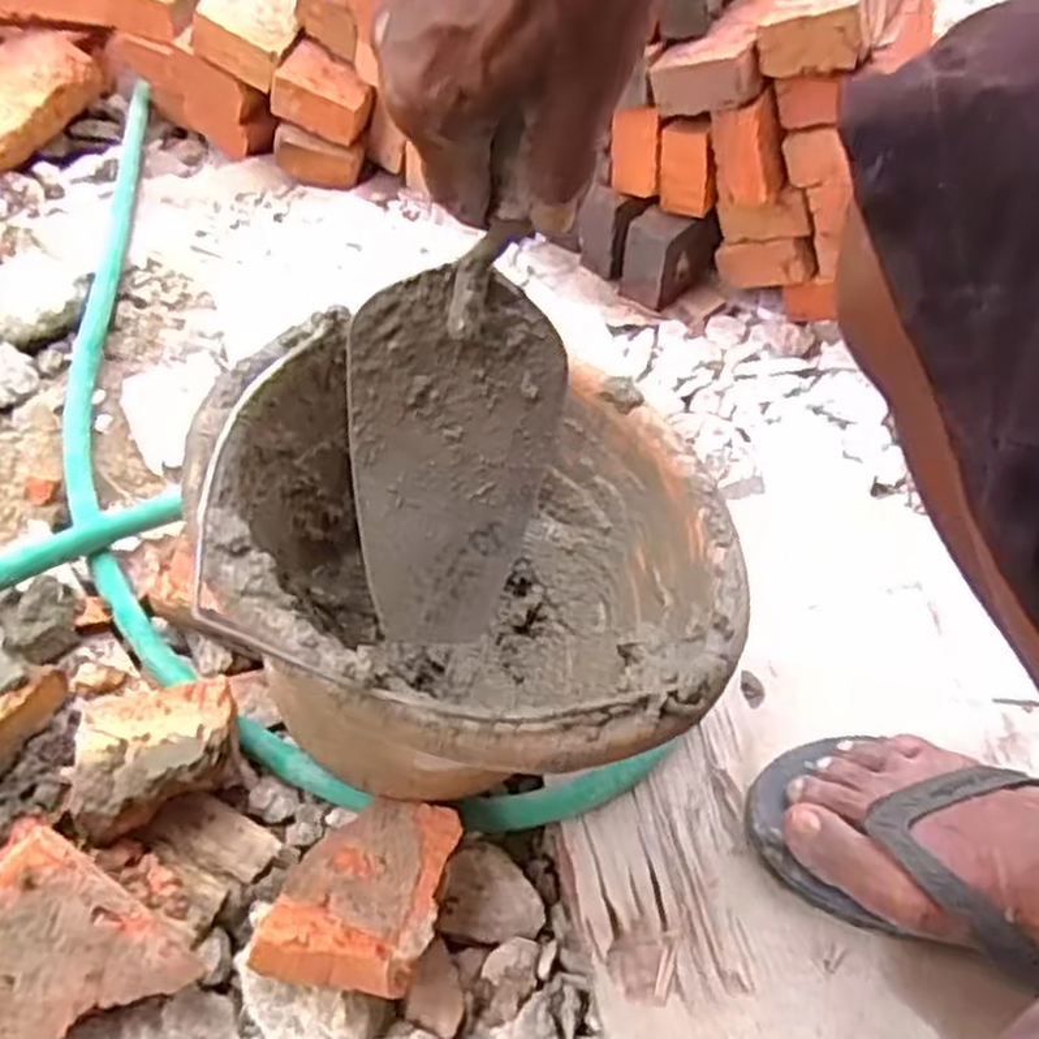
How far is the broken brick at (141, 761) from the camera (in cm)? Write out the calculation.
Opposite edges: (73, 763), (235, 763)
Real size: about 8.6 cm
Apparent size = 235 - 73 = 162 px
Focal length: about 960 px
Distance from the camera = focal length * real size / apparent size = 960 * 8.6 / 162 = 51.0 cm
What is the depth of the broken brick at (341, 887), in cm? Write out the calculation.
Opposite edges: (382, 799), (328, 988)
Real size: about 9.6 cm
Apparent size = sqrt((382 - 328)^2 + (988 - 799)^2) = 197 px
Distance from the camera = focal length * real size / apparent size = 960 * 9.6 / 197 = 46.8 cm
